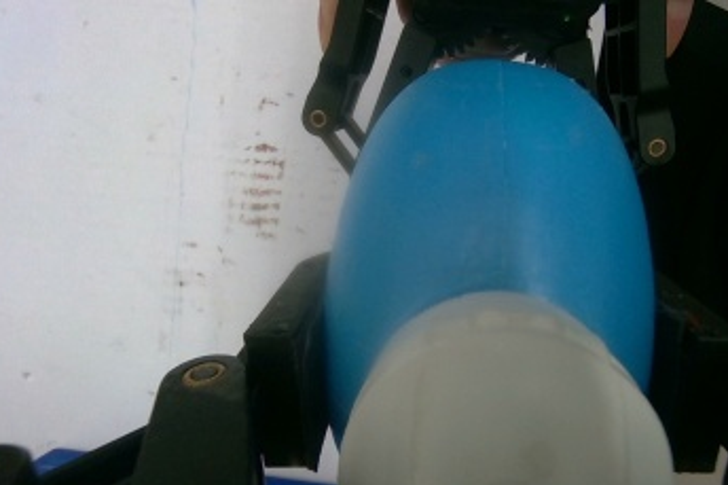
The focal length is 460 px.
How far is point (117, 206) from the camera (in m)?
0.353
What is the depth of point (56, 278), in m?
0.359
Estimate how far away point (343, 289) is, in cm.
8.0
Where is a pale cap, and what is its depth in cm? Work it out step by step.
Position in the image: (502, 414)
Endpoints: (358, 400), (644, 400)
Span in pixels = 644 − 358 = 286 px
Actual span ≈ 3.6 cm
Depth = focal length × actual span / span in pixels = 460 × 3.6 / 286 = 5.8 cm
